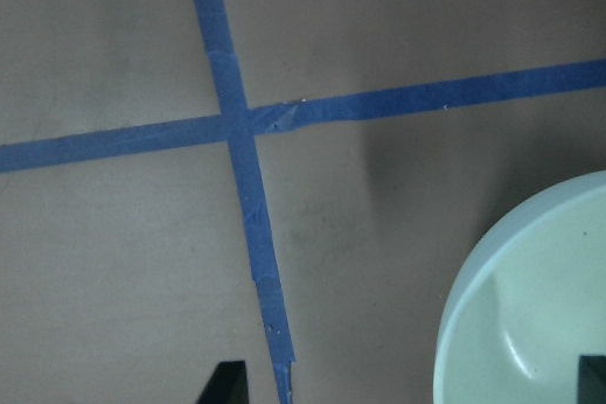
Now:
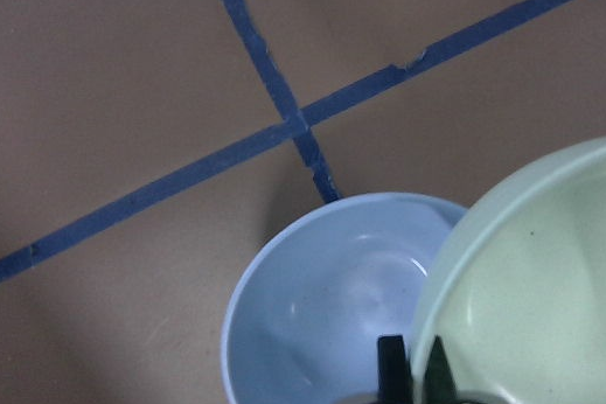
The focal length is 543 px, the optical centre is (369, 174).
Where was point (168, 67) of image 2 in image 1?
out of view
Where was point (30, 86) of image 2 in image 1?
out of view
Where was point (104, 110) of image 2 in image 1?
out of view
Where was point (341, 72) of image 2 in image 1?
out of view
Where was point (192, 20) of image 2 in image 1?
out of view
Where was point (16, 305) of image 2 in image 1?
out of view
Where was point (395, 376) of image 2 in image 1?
on the gripper
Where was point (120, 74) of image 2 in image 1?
out of view
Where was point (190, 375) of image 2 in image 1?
out of view
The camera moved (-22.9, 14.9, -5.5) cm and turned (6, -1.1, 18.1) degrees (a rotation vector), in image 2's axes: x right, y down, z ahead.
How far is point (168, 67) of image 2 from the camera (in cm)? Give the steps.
In image 1: out of view, so can't triangulate
Depth ≈ 24.6 cm
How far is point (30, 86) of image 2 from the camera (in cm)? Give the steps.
In image 1: out of view, so can't triangulate
Depth ≈ 24.4 cm
